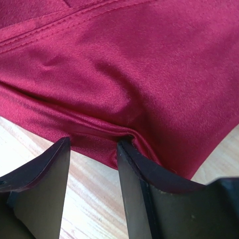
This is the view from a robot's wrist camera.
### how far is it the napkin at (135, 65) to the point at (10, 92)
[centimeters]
about 9.2 centimeters

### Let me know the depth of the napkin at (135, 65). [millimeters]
about 136 millimeters

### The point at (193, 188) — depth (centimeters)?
about 6.9 centimeters

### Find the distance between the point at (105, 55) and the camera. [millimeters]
about 137 millimeters

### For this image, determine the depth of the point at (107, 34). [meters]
about 0.134 meters

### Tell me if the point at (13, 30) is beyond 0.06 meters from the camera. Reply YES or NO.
YES

